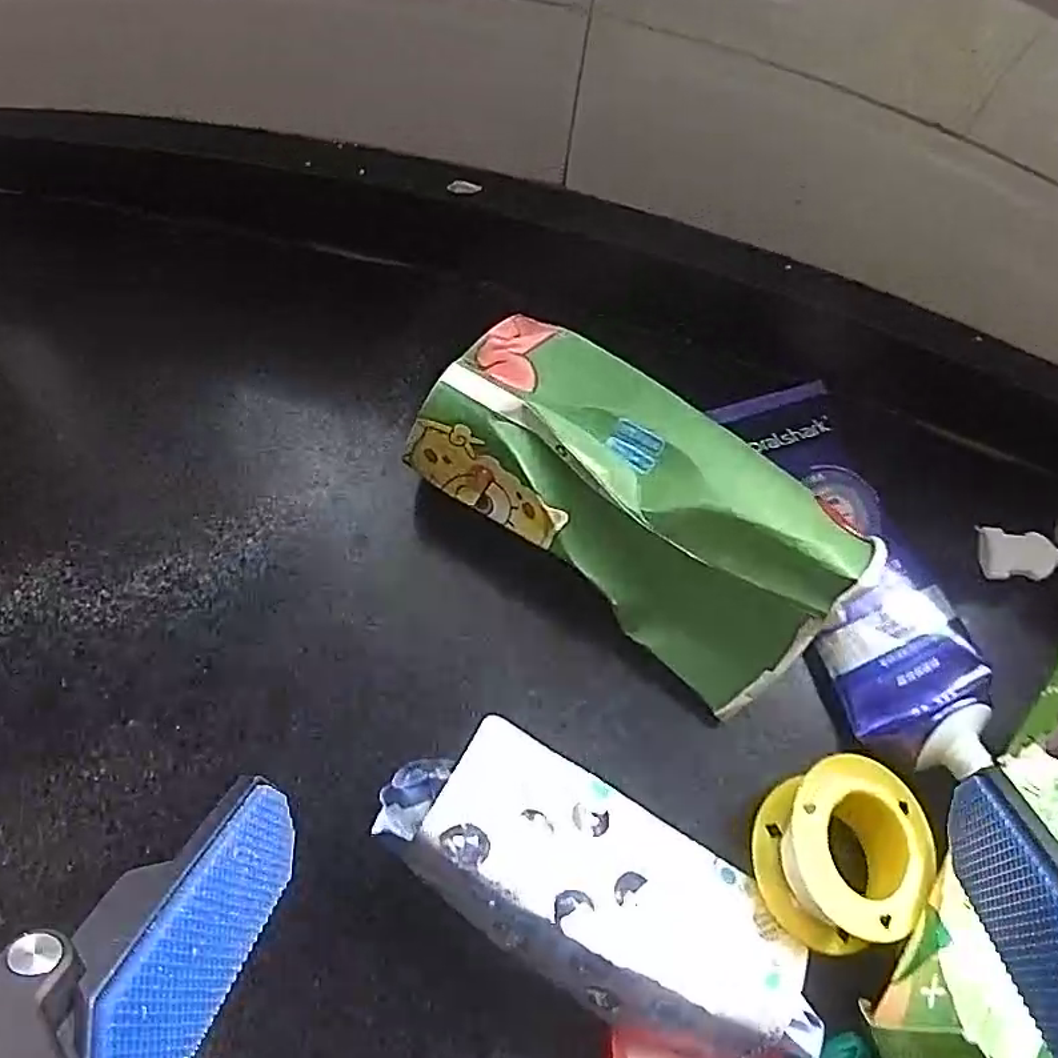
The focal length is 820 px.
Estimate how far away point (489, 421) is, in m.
0.213
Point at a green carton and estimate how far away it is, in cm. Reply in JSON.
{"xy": [944, 1006], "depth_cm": 17.0}
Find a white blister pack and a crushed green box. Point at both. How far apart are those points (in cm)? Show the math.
White blister pack: at (610, 913), depth ~ 18.3 cm
Crushed green box: at (624, 513), depth ~ 21.7 cm
Gap in the image plane ~ 9.7 cm
Depth gap = 21.7 - 18.3 = 3.4 cm
Straight-line distance = sqrt(gap in the image plane**2 + depth gap**2) = sqrt(9.7**2 + 3.4**2) = 10.3 cm
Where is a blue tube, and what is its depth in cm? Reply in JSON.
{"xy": [890, 646], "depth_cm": 24.9}
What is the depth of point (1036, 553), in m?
0.262
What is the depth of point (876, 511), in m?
0.269
